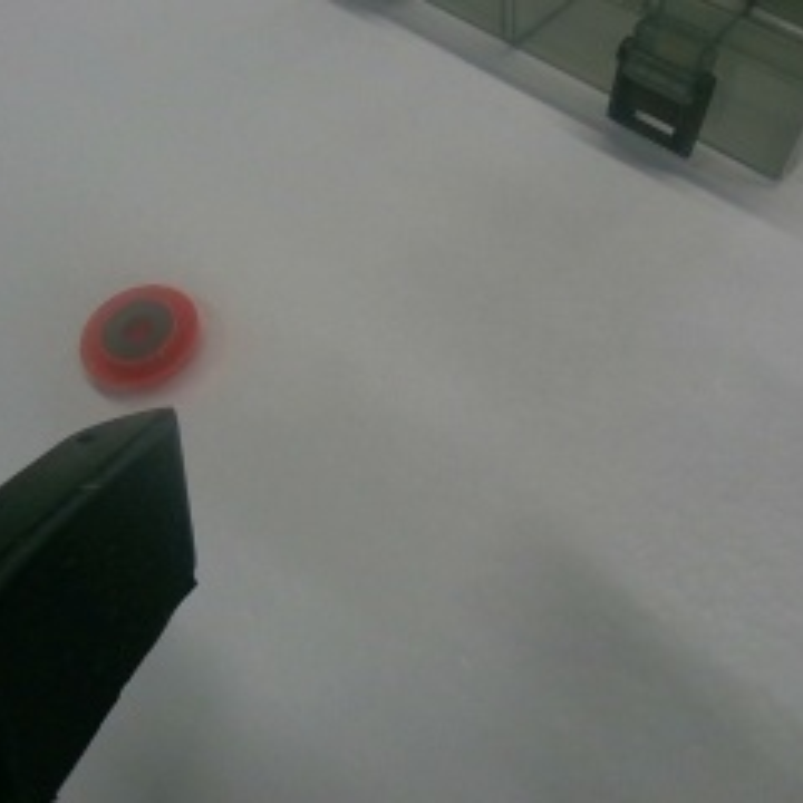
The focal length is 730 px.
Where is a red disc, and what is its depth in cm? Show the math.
Position in the image: (142, 326)
Edge pixels: (84, 365), (195, 310)
Span in the image = sqrt((195 - 84)^2 + (365 - 310)^2) = 124 px
Actual span: about 2.9 cm
Distance = focal length * actual span / span in the image = 730 * 2.9 / 124 = 17.1 cm
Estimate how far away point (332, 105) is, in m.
0.224
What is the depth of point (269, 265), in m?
0.196
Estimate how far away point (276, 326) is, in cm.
18.7
